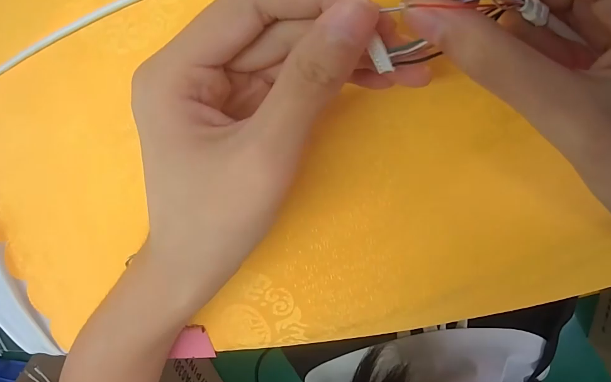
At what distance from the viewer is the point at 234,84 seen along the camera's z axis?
0.379ft

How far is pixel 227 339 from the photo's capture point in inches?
8.57

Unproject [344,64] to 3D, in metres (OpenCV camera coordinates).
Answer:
(0.010, -0.033, 0.096)

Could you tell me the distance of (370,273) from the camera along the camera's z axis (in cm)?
19.1

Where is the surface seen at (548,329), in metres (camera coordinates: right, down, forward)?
(0.240, 0.127, 0.305)

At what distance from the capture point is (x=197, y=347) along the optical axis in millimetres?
220

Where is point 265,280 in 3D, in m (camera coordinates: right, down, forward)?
(-0.021, 0.047, 0.199)

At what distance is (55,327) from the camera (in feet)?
0.769

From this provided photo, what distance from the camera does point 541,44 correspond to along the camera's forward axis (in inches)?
3.57

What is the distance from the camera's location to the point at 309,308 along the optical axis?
0.201 m

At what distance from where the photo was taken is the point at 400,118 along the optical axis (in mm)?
167

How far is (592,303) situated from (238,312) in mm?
1257

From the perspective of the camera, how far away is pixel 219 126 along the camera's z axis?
108 mm
